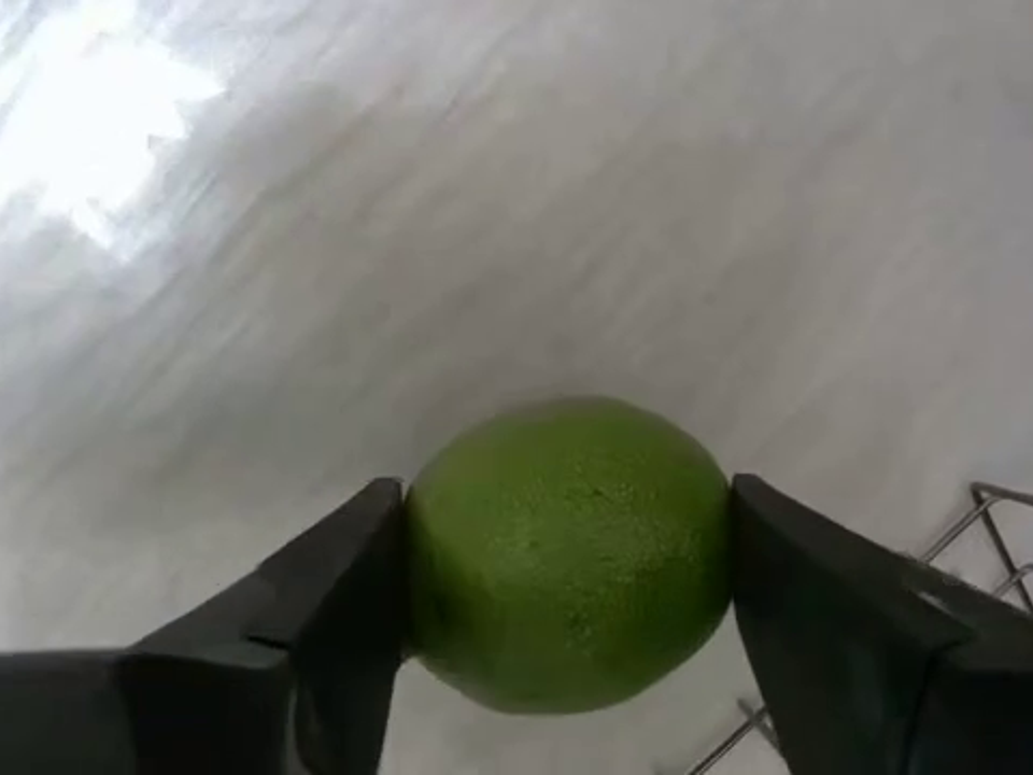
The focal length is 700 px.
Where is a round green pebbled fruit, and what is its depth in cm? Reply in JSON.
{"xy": [569, 530], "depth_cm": 8.9}
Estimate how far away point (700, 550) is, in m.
0.093
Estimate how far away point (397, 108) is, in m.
0.108
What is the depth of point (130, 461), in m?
0.109
